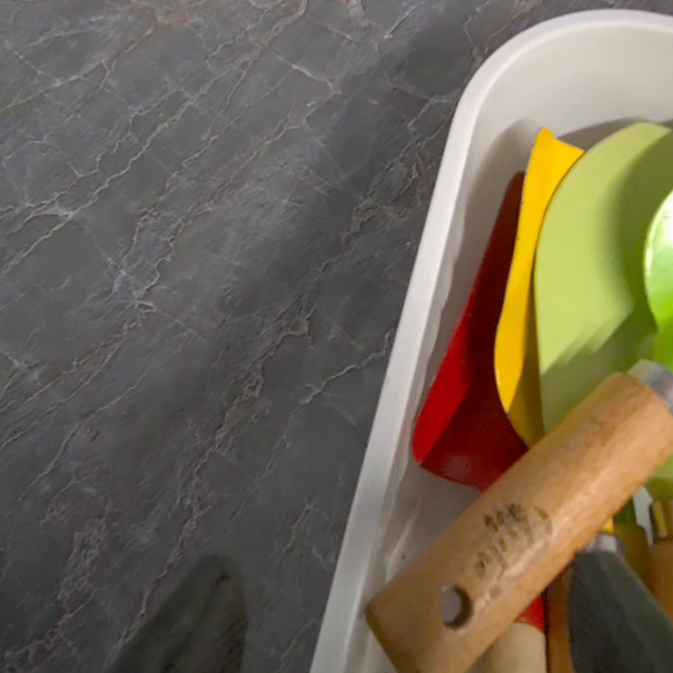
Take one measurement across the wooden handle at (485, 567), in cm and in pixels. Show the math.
True size: about 8.3 cm
Edge pixels: (391, 662), (657, 396)
Apparent size = sqrt((657 - 391)^2 + (662 - 396)^2) = 376 px
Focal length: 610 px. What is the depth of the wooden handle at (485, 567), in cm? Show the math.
Depth = focal length * true size / apparent size = 610 * 8.3 / 376 = 13.5 cm
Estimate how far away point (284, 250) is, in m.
0.211
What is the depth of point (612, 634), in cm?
7.5
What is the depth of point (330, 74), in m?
0.243
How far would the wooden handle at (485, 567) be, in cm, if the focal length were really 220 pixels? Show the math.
Depth = focal length * true size / apparent size = 220 * 8.3 / 376 = 4.9 cm
